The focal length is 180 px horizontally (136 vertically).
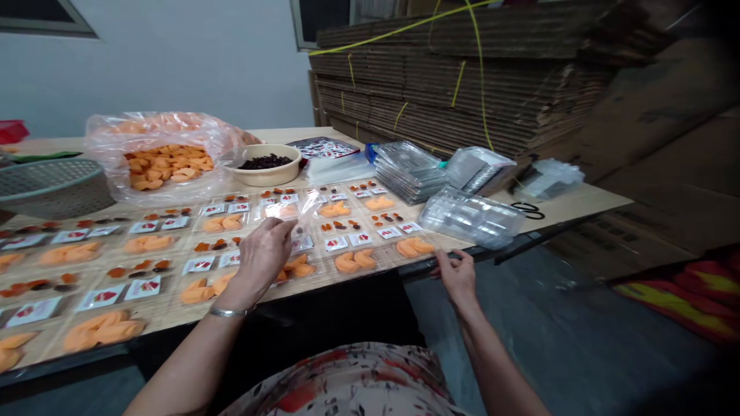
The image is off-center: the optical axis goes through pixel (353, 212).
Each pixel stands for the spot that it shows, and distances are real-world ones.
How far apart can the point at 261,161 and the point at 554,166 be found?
926 mm

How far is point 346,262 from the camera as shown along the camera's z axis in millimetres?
358

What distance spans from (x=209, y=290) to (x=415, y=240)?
409mm

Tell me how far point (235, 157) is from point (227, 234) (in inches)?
11.93

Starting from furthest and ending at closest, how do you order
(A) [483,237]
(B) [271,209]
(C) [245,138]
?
(C) [245,138]
(B) [271,209]
(A) [483,237]

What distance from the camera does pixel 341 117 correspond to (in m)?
0.95

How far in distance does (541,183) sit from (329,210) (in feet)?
2.08

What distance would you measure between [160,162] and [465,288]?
3.101ft

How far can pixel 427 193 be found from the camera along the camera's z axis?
53.0 cm

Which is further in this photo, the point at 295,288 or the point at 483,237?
the point at 483,237

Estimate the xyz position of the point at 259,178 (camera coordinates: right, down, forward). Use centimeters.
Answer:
(-28.4, -13.8, 55.0)

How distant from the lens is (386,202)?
53.8cm

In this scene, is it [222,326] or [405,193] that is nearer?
[222,326]

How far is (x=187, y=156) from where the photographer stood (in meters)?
0.64

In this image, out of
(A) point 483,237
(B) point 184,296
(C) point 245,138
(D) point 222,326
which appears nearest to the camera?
(D) point 222,326

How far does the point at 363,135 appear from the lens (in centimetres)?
91.7

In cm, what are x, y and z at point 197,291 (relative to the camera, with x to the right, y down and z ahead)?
(-26.2, 17.5, 30.4)

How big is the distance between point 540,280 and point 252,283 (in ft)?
5.39

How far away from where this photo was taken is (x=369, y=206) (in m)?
0.53

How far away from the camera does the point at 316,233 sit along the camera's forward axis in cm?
43.2

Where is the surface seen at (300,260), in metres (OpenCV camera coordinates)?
(-0.106, 0.127, 0.365)

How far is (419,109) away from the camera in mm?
602

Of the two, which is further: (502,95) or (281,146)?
(281,146)
